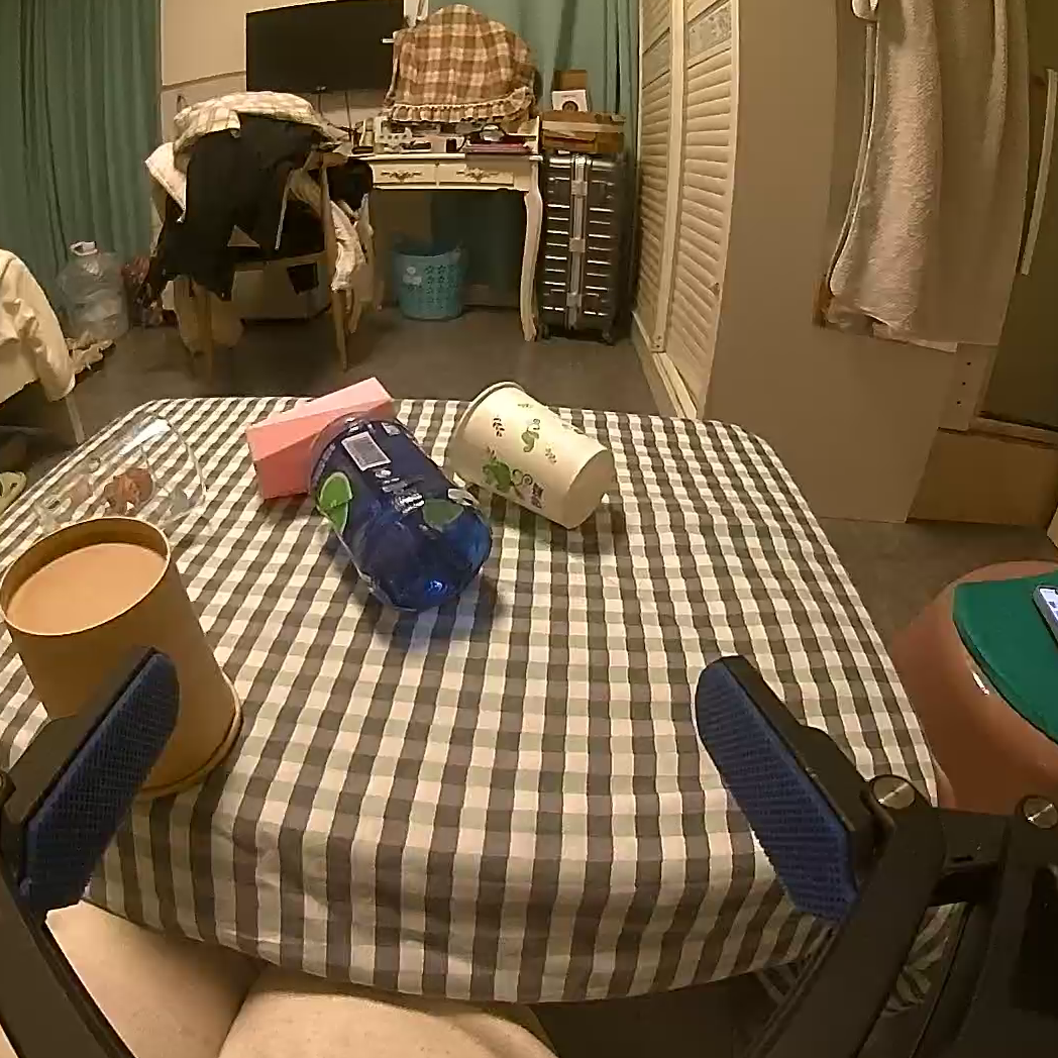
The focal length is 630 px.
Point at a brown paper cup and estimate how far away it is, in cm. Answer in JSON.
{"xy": [117, 601], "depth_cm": 19.5}
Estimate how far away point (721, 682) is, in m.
0.10
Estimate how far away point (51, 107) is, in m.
2.51
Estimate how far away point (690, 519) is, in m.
0.36
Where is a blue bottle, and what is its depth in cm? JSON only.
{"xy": [415, 532], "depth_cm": 28.1}
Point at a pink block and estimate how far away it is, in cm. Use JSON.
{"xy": [280, 441], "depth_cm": 37.6}
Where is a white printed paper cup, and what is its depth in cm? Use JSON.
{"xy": [510, 446], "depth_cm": 35.6}
